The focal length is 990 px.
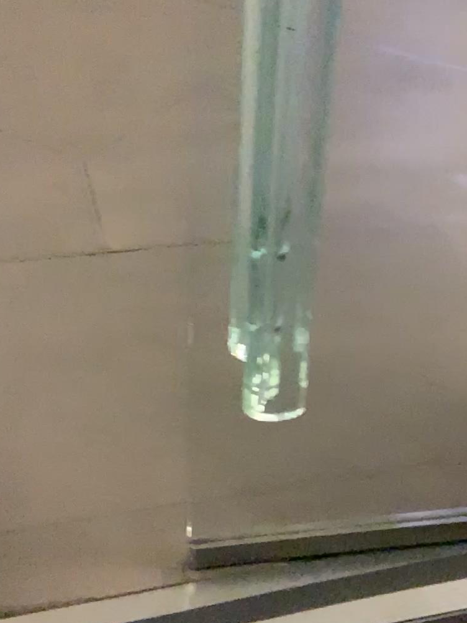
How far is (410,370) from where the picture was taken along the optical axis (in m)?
2.13

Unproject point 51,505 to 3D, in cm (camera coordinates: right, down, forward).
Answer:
(-33, 35, 179)

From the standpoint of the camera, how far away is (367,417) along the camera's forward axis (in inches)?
79.0

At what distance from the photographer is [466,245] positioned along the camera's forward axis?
255cm

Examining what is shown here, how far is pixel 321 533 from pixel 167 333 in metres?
0.66

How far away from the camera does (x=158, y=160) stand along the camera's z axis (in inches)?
112

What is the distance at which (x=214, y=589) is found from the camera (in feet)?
5.43

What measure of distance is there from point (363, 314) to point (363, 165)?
0.73 metres

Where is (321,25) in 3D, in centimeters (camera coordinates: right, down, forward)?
(11, -35, 121)

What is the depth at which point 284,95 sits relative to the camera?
1255mm

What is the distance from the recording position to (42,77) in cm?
325

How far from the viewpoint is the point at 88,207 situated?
2625 mm

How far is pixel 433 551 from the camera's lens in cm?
173

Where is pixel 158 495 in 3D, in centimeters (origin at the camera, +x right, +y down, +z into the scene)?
(-14, 34, 182)

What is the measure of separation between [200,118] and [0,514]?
1.65m
